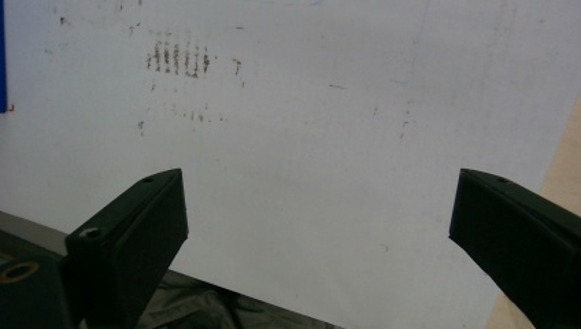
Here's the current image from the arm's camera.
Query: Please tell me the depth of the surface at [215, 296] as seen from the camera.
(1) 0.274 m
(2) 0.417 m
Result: 2
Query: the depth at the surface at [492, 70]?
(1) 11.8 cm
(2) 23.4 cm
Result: 2
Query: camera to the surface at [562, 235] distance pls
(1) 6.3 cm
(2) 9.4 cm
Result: 1
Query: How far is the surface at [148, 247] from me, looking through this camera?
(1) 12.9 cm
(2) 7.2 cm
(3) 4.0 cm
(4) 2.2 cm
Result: 2
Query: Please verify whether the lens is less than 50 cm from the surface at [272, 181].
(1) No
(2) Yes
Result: 2
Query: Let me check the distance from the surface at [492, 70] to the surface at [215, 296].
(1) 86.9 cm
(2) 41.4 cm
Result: 2
